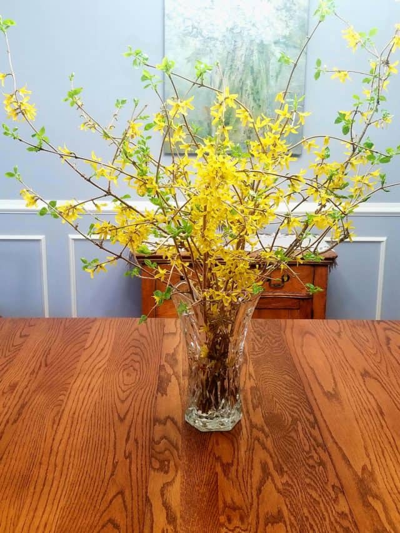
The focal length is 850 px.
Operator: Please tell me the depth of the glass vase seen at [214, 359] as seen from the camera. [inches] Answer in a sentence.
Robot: Seen from the camera, the glass vase seen at [214, 359] lies at a depth of 67.9 inches.
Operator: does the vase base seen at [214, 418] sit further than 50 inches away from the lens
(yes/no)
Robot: yes
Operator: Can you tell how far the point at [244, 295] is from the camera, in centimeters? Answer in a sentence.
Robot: In camera coordinates, the point at [244, 295] has a depth of 170.2 centimeters.
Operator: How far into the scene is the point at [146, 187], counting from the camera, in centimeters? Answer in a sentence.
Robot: Relative to the camera, the point at [146, 187] sits at a depth of 161.9 centimeters.
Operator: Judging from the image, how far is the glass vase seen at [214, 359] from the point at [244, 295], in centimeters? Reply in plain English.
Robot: Straight-line distance, the glass vase seen at [214, 359] to the point at [244, 295]: 14.6 centimeters.
